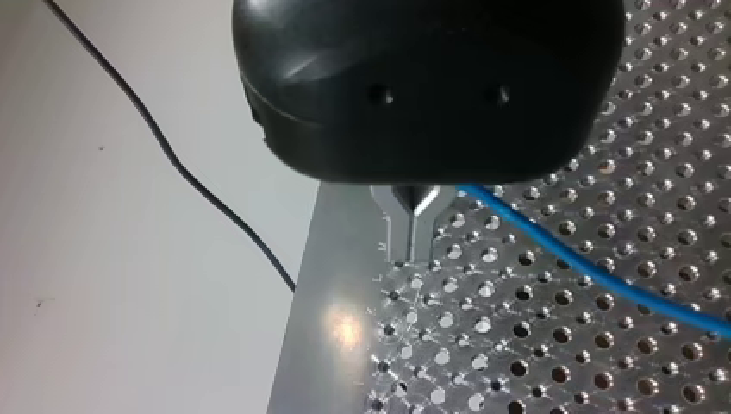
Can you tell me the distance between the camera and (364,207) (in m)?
0.328

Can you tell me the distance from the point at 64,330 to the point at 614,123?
38.82 inches

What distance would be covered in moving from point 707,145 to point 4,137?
1.362 m

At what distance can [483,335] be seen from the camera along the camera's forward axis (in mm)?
282

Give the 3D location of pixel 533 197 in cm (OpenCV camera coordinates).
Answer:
(9.5, -1.5, 30.7)

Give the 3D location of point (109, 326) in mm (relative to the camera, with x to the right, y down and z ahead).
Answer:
(-465, 184, 933)

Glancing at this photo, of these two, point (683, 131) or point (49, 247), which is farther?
point (49, 247)

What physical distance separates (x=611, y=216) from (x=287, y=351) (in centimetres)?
19.8

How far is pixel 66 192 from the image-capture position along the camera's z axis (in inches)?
42.44

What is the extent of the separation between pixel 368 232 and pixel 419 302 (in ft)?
0.181

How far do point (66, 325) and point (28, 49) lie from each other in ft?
2.456

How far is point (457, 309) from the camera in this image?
0.953 feet

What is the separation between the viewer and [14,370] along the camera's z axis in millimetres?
947

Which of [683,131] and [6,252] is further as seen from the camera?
[6,252]

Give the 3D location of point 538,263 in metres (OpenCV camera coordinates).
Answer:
(0.092, 0.022, 0.289)

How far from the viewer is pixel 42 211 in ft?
3.528

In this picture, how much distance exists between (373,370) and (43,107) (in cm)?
121.8

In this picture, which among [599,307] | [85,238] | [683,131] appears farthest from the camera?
[85,238]

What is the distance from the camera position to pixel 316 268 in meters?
0.319

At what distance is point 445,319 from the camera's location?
29.4cm

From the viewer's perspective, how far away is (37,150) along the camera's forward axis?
114.4 centimetres

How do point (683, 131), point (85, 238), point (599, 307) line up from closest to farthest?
point (599, 307) < point (683, 131) < point (85, 238)

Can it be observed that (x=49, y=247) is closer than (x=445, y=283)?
No
